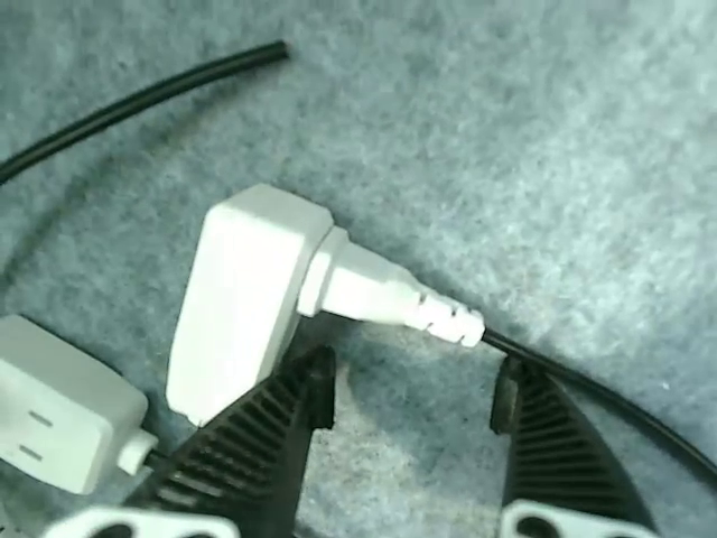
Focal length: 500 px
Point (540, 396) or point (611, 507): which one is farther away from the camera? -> point (540, 396)
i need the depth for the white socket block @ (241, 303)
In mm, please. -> 102 mm
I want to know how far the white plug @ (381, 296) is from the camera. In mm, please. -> 109 mm
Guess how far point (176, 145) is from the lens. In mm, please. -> 123 mm
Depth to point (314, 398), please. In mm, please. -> 109 mm
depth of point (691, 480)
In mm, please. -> 120 mm
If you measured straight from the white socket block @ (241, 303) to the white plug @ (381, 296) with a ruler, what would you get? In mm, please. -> 29 mm
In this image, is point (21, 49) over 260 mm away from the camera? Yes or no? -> no
